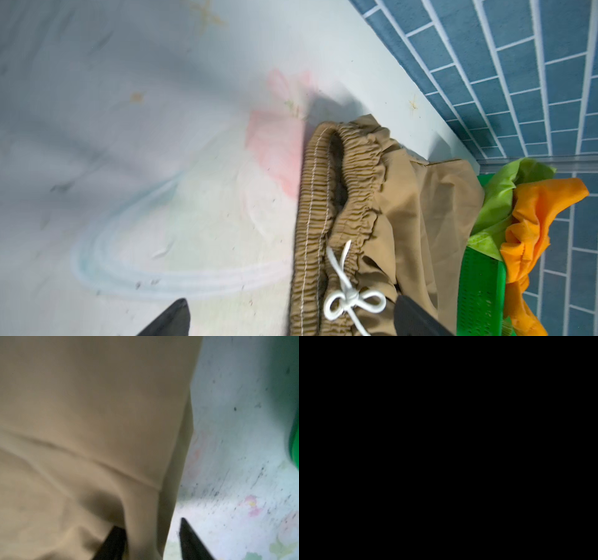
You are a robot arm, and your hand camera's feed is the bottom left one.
distance from camera to point (241, 406): 0.102 metres
depth to point (254, 445): 0.111 metres
point (252, 509) camera depth: 0.126 metres
point (236, 482) camera range: 0.117 metres
estimated depth of point (214, 486): 0.115 metres
